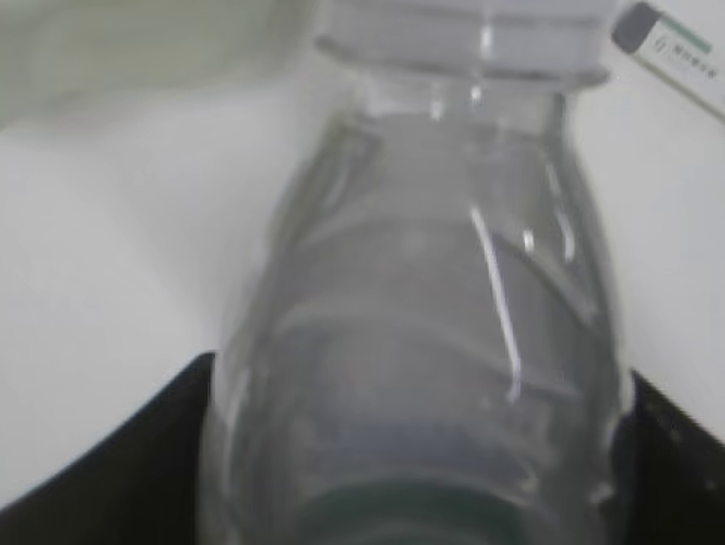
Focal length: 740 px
Q: The spot at 113,267 is how far from the camera (centimeters)? Roughly is fine.
A: 25 centimeters
Q: Tell me the distance from the viewpoint to the spot at 624,101. Report lengths in centimeters. Roughly is fine.
A: 25 centimeters
Q: Which is the more distant of the spot at 133,467 and the spot at 621,234?
A: The spot at 621,234
Q: Please tell me the depth of the spot at 688,184 as seen from the camera. Report lengths in centimeters. Roughly is fine.
A: 26 centimeters
Q: what depth is the spot at 397,5 at
Report lengths in centimeters. Roughly is fine.
A: 25 centimeters
Q: Find the depth of the spot at 697,276. Report lengths in centimeters. Roughly is fine.
A: 27 centimeters
Q: Estimate the real-world distance between the spot at 688,184 and the spot at 621,234. Report lengths in centimeters. Roughly is fine.
A: 3 centimeters
Q: So how far is the spot at 397,5 from the spot at 133,467 (centimeters)? Roughly is fine.
A: 20 centimeters
